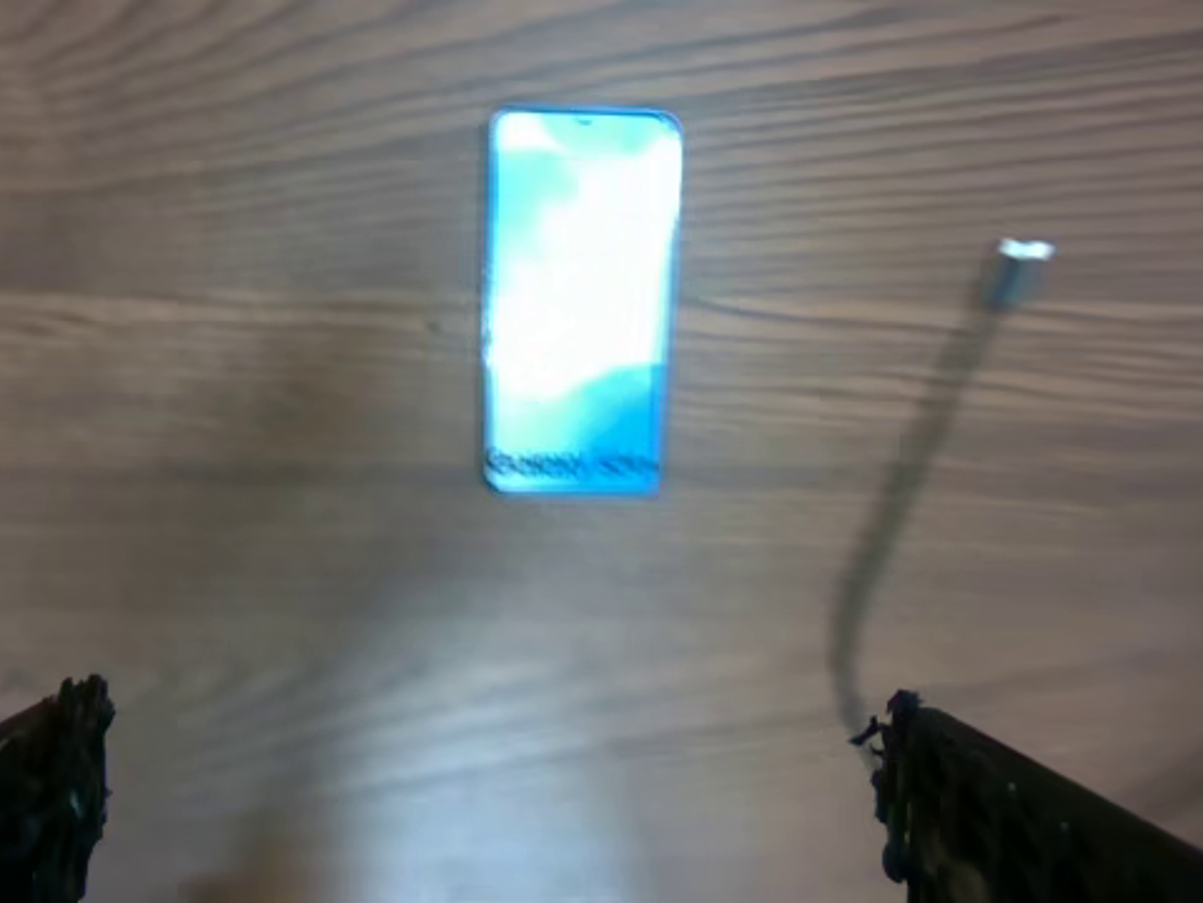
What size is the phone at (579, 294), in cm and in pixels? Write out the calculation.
Physical span ≈ 15.6 cm
Opposite edges: (573, 492), (585, 109)
Span in pixels = √((585 - 573)² + (492 - 109)²) = 383 px
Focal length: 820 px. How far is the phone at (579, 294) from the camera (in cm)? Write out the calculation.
Depth = focal length × physical span / span in pixels = 820 × 15.6 / 383 = 33.4 cm
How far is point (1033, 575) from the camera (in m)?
0.374
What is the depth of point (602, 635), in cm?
36.6
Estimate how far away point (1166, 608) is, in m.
0.381
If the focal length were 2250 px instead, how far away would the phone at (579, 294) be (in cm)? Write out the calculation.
Depth = focal length × physical span / span in pixels = 2250 × 15.6 / 383 = 91.6 cm
